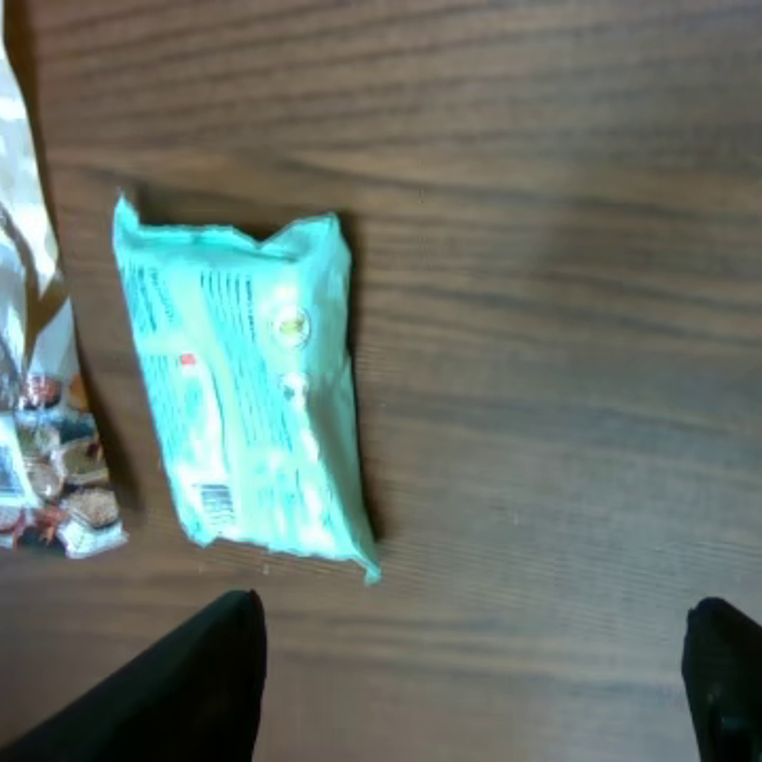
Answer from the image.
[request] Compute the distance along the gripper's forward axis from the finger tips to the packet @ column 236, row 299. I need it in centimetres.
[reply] 11.4
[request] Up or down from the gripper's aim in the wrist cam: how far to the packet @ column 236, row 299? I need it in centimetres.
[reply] up by 1.1
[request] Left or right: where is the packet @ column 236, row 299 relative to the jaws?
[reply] left
